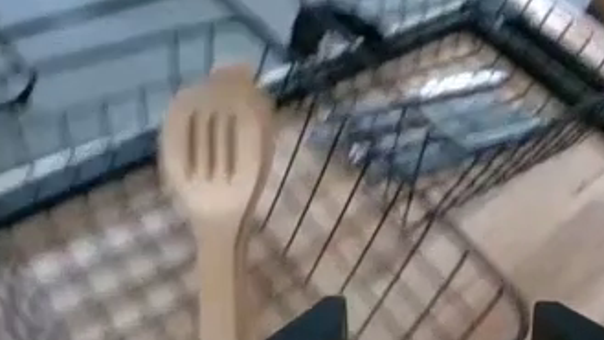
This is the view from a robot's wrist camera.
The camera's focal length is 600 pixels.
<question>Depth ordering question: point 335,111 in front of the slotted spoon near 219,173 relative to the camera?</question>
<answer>No.</answer>
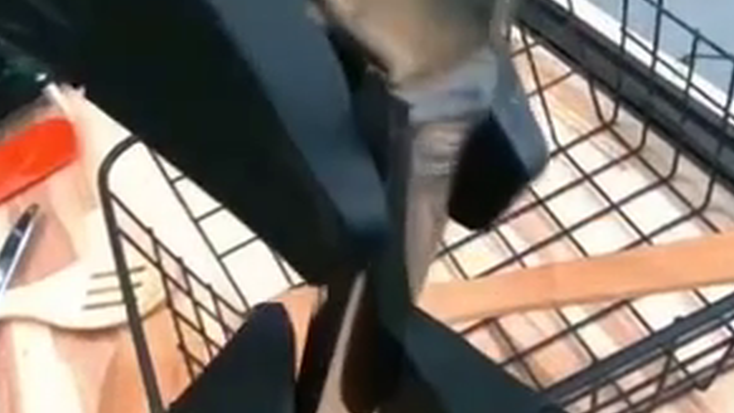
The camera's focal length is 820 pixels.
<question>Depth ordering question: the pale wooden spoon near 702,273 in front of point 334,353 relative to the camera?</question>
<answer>No.</answer>
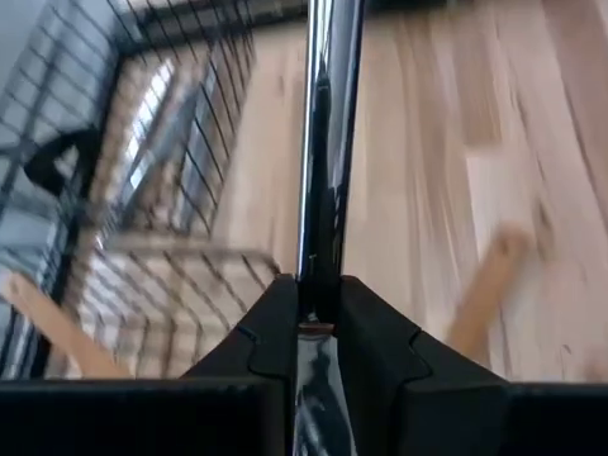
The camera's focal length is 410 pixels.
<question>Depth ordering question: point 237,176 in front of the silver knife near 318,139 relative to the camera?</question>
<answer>No.</answer>
